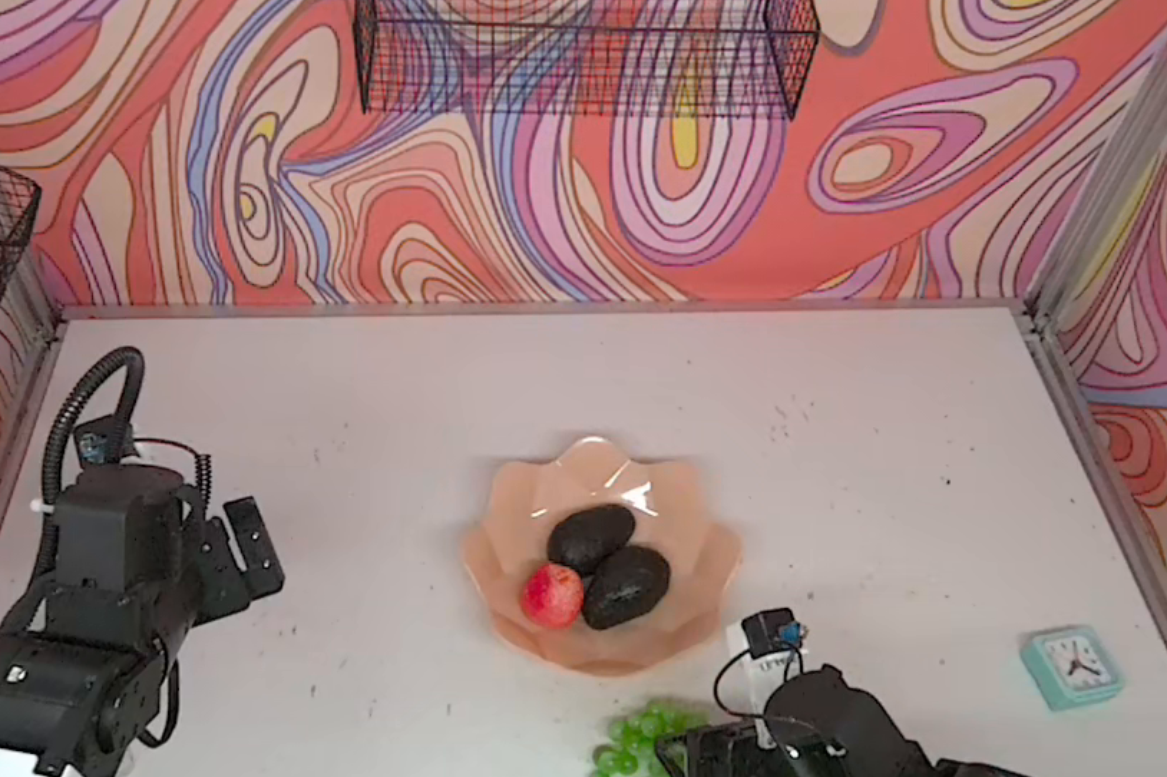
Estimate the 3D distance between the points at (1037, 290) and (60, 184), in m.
1.135
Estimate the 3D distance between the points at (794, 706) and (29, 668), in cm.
43.9
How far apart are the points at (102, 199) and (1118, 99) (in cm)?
107.7
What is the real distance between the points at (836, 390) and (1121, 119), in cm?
39.8
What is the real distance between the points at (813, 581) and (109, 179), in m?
0.838
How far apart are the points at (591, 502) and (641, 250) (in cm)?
35.2
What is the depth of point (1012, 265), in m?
1.260
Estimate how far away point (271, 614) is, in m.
0.984
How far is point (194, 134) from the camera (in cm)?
109.5
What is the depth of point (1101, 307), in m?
1.186
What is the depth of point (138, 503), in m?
0.554
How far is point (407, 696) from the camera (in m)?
0.931
